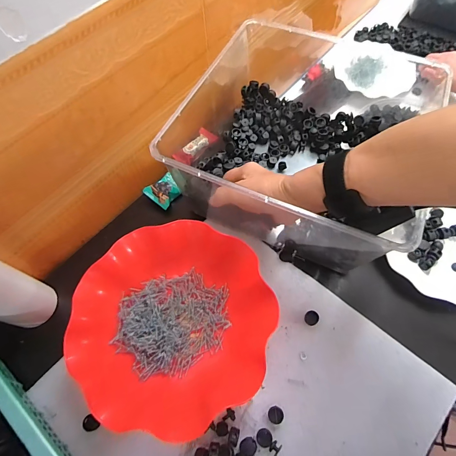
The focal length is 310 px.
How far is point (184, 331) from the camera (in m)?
0.328
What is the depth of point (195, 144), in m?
0.516
